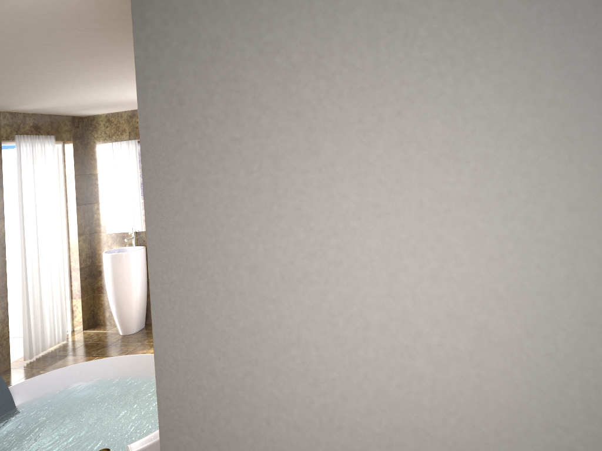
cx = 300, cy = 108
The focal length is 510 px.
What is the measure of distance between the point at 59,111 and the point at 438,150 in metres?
5.22

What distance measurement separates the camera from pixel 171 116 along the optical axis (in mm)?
1606

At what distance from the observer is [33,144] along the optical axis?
213 inches

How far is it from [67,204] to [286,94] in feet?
17.7

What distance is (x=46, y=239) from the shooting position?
5430mm

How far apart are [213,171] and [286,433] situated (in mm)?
772

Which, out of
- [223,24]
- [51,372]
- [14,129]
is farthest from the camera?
[14,129]

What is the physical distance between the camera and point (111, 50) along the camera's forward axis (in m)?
3.04

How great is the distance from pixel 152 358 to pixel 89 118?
310cm

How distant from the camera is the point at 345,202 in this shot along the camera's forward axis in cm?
143

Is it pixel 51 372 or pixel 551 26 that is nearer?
pixel 551 26

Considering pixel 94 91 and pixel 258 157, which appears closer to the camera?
pixel 258 157

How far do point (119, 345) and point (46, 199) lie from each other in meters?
1.72

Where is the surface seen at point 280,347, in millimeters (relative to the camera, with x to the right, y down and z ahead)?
(-58, 686, 1460)

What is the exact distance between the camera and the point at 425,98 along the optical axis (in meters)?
1.39

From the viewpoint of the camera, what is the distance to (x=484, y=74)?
1.35 meters

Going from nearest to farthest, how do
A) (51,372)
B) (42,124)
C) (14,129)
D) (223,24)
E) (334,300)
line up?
(334,300)
(223,24)
(51,372)
(14,129)
(42,124)

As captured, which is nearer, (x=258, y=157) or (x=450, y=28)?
(x=450, y=28)

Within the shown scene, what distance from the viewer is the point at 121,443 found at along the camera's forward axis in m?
3.20

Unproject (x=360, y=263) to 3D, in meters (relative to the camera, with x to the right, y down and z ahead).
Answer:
(0.17, 0.43, 1.41)

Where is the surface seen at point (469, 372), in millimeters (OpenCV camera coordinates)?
(436, 684, 1315)

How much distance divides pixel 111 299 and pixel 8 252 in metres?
1.53

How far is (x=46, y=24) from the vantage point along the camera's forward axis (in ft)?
7.93
